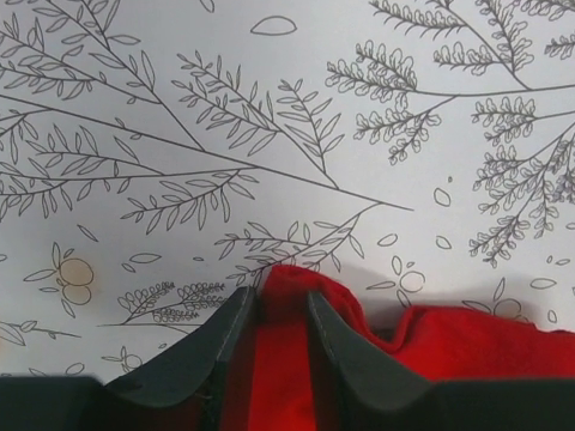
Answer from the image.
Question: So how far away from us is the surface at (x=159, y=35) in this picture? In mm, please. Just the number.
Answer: 122

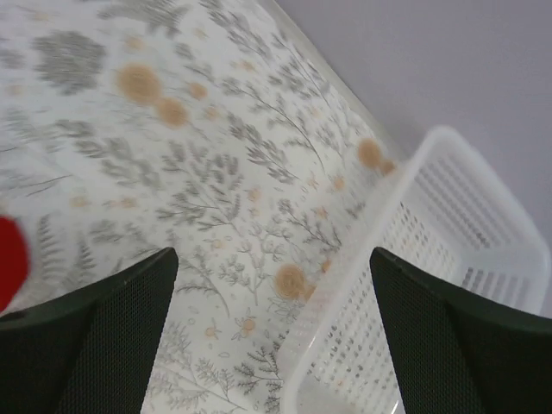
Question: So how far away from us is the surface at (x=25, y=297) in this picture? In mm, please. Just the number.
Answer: 284

